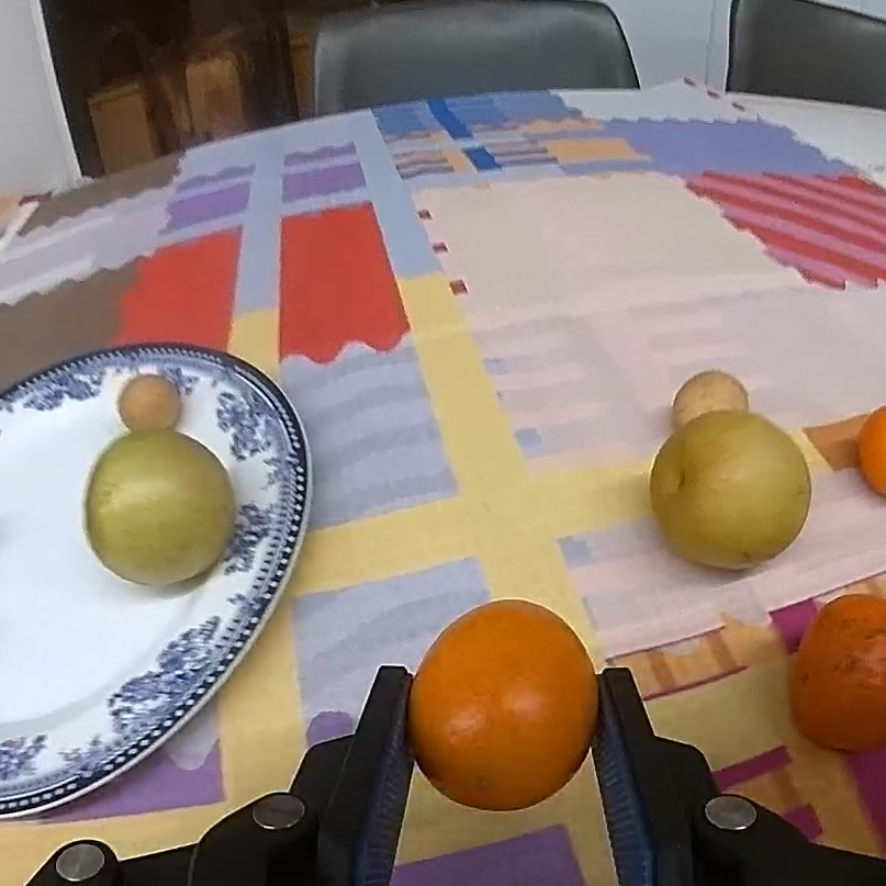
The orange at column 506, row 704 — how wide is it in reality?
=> Just about 3.0 cm.
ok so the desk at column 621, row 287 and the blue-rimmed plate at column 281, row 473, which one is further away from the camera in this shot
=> The desk.
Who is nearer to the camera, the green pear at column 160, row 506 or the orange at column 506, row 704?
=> The orange.
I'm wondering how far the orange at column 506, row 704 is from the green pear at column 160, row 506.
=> 12.9 cm or so.
